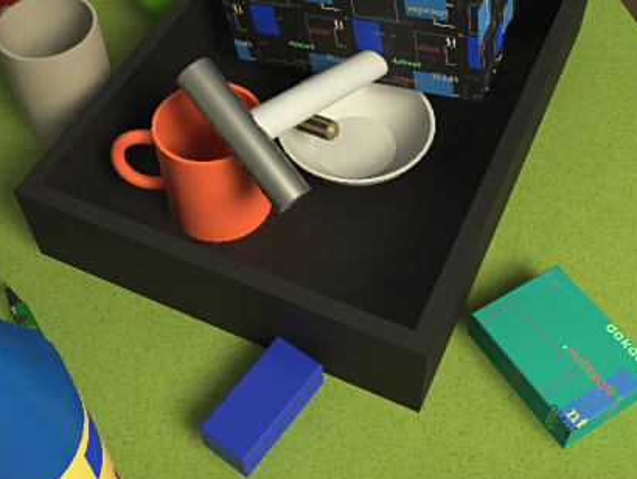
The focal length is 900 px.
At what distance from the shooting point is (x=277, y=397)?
1.881 feet

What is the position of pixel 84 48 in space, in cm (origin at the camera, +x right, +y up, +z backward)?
(-17.5, 14.3, -66.4)

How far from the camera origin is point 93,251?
627 millimetres

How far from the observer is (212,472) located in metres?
0.575

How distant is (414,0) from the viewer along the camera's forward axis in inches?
24.57

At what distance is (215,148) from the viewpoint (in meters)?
0.701

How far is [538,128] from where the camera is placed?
73.2 cm

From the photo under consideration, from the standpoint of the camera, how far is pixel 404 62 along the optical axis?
2.226 ft

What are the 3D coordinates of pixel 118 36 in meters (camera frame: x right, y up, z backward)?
(-0.183, 0.185, -0.810)

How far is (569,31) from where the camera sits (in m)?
0.704

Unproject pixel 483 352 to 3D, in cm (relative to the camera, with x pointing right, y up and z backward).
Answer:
(11.0, -7.5, -61.8)

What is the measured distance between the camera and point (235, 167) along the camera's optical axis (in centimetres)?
61.1
